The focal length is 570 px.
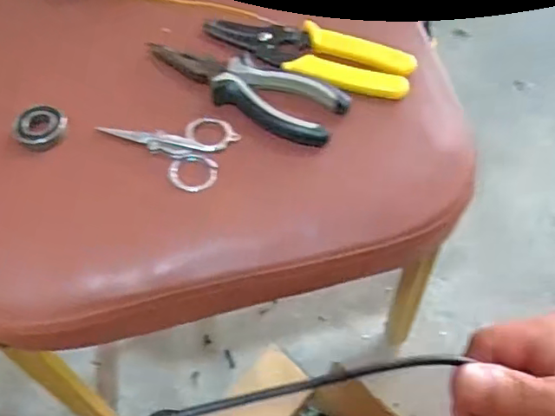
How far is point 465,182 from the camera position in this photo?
383 millimetres

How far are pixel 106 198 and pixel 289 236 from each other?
0.413ft

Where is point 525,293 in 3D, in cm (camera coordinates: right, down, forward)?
(36.3, 12.5, 82.9)

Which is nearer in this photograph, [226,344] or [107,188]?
[107,188]

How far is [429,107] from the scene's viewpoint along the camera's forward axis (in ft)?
1.321

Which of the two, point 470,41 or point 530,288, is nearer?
point 530,288

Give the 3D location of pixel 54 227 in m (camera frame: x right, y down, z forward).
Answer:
(-0.147, 0.013, 0.373)

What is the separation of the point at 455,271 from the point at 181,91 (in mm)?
572

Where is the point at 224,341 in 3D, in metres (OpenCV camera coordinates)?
(-0.073, 0.183, 0.776)

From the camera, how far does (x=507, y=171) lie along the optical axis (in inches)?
33.63

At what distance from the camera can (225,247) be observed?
368 millimetres

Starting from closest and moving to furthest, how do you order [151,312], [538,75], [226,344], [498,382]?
[498,382] < [151,312] < [226,344] < [538,75]

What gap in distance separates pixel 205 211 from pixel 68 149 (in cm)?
10.5

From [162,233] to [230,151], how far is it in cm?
7.2

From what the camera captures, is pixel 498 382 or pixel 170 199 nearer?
pixel 498 382

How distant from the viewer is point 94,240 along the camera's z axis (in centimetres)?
37.3

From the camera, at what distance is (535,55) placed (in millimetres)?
987

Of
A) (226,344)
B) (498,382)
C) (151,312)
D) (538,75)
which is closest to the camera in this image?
(498,382)

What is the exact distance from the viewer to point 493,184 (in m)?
0.856

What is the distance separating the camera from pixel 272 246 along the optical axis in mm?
366

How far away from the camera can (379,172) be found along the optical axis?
0.383m

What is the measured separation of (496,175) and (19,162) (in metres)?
0.695

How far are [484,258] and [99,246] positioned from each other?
2.079 feet
